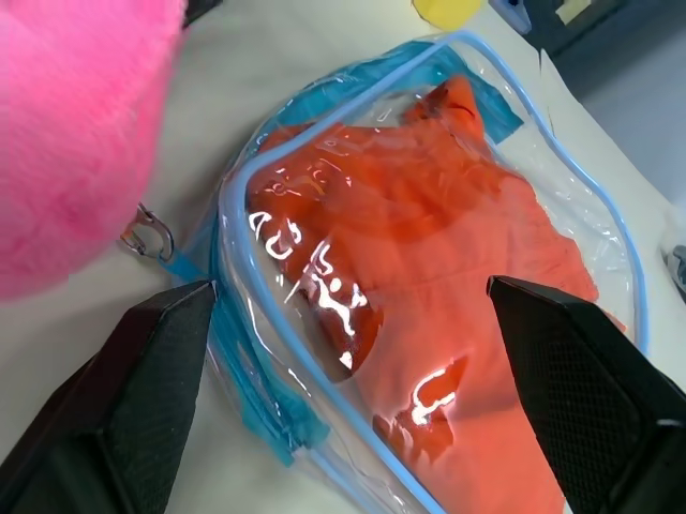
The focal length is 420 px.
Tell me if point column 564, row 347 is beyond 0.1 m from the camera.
No
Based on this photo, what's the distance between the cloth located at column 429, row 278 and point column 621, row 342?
It's about 0.098 m.
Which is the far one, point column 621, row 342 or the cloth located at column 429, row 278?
The cloth located at column 429, row 278 is deeper.
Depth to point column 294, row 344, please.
That's 0.113 m.
